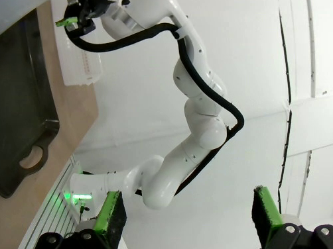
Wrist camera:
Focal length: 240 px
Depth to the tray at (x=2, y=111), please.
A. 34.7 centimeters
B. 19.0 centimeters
A
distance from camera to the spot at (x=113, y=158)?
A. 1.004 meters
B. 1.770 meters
B
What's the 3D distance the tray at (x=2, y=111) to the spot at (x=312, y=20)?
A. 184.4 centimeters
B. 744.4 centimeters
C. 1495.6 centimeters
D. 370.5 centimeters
A
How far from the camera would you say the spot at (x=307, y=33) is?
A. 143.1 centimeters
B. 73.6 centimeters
A
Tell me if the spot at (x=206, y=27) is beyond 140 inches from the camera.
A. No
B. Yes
A
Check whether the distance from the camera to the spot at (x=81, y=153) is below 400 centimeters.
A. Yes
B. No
A
